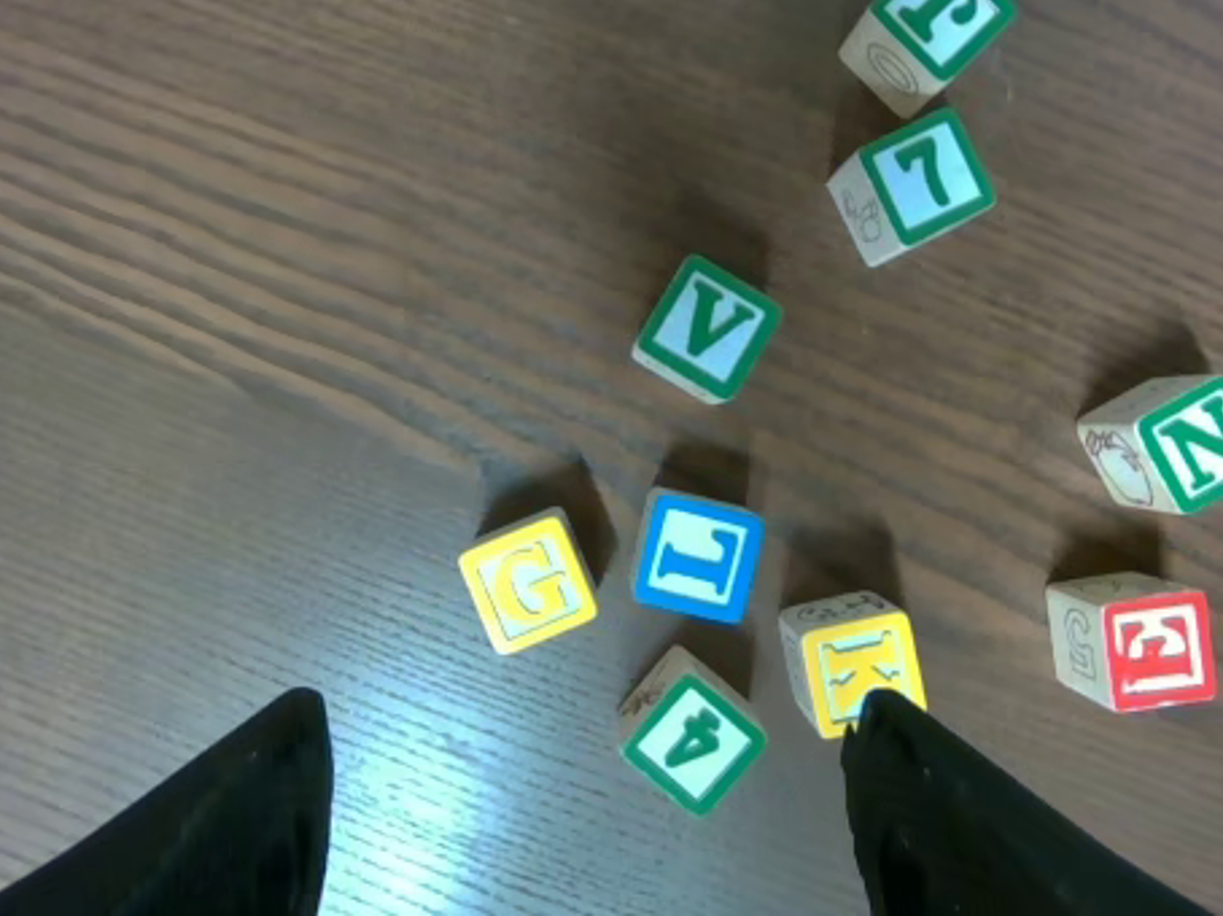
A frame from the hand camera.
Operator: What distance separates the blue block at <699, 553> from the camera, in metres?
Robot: 0.236m.
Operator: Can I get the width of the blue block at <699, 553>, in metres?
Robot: 0.031m.
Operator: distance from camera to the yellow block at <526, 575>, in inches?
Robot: 9.3in.
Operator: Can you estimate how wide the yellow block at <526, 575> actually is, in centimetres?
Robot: 3.1cm.
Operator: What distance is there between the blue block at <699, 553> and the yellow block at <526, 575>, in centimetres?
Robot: 4.7cm.
